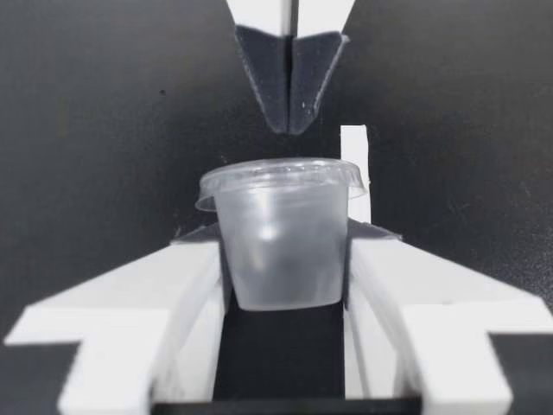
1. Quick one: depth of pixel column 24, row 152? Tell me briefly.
0.153 meters.
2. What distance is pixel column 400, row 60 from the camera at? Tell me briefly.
0.163 meters.
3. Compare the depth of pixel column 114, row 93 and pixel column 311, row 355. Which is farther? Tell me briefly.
Farther: pixel column 114, row 93
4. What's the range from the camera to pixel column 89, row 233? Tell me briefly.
Depth: 0.142 meters.
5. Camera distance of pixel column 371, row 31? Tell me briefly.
About 0.167 meters from the camera.
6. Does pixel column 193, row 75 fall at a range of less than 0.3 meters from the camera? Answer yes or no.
Yes
